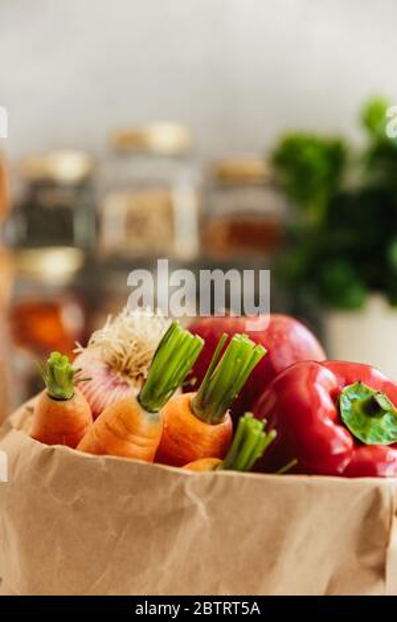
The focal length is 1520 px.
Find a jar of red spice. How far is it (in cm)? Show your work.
Pixel: (242, 211)
Edge pixels: (242, 158), (242, 256)
Size in the image = 256 - 158 = 98 px
True size: about 9.1 cm
Depth = focal length * true size / size in the image = 1520 * 9.1 / 98 = 141.1 cm
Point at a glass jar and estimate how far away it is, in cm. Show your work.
Pixel: (44, 312)
Edge pixels: (20, 402), (57, 248)
Size in the image = sqrt((57 - 20)^2 + (402 - 248)^2) = 158 px
True size: about 14.4 cm
Depth = focal length * true size / size in the image = 1520 * 14.4 / 158 = 138.5 cm
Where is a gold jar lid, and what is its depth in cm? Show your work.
Pixel: (154, 139)
Edge pixels: (110, 139), (191, 138)
Size in the image = sqrt((191 - 110)^2 + (139 - 138)^2) = 81 px
True size: about 7.3 cm
Depth = focal length * true size / size in the image = 1520 * 7.3 / 81 = 137.0 cm
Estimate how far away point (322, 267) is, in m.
1.35
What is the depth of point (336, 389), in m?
0.71
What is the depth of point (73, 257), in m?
1.39
